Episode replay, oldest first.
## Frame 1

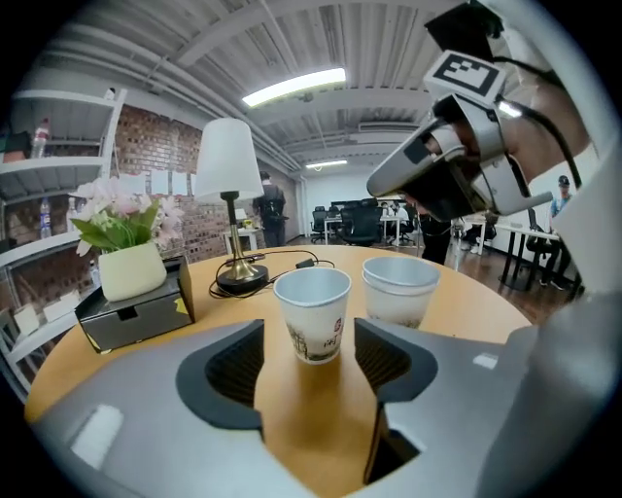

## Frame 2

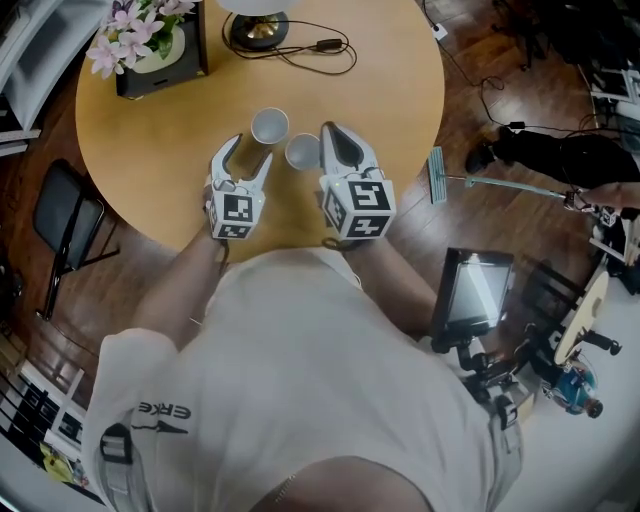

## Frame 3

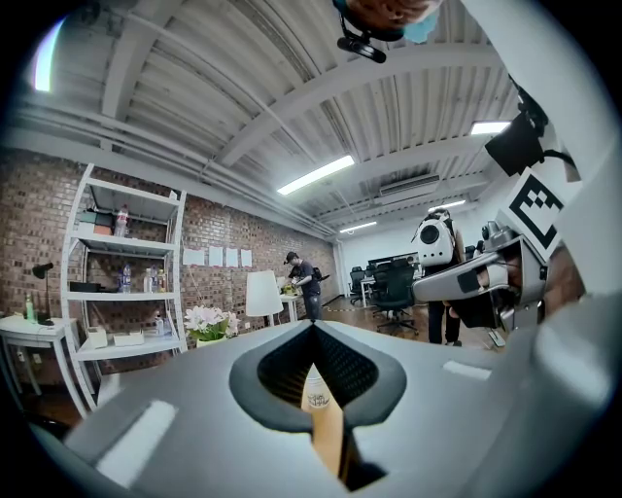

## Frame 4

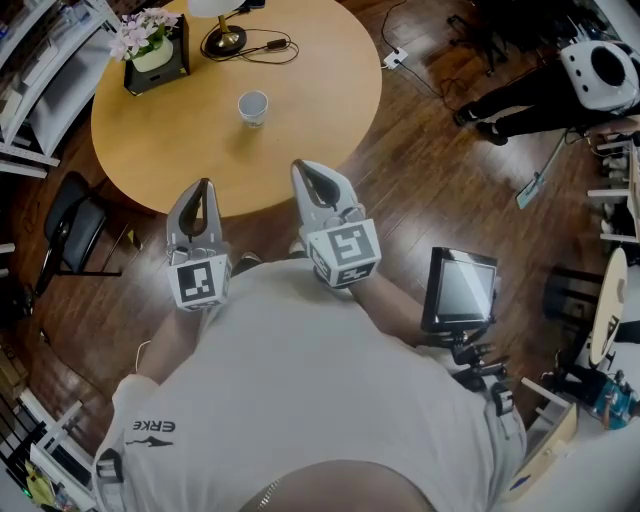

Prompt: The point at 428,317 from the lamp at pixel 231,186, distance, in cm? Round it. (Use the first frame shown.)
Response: The straight-line distance between the point at 428,317 and the lamp at pixel 231,186 is 39 cm.

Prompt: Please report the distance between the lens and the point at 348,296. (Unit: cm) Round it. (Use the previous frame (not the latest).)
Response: Measured from the camera, the point at 348,296 is 555 cm away.

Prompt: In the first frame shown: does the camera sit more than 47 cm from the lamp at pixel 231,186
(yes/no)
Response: No.

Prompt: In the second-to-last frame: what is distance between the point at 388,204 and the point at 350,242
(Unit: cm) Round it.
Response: A straight line from the point at 388,204 to the point at 350,242 would be 218 cm long.

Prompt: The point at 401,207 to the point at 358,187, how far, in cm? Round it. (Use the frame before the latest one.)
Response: The Euclidean distance from the point at 401,207 to the point at 358,187 measures 228 cm.

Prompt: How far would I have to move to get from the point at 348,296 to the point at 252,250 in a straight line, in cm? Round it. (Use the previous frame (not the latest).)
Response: The actual distance between the point at 348,296 and the point at 252,250 is close to 436 cm.

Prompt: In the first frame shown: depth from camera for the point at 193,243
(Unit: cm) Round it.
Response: Measured from the camera, the point at 193,243 is 162 cm away.

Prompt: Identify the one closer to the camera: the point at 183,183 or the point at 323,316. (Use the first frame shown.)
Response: In the depth comparison of the point at 183,183 and the point at 323,316, the closer one is the point at 323,316.

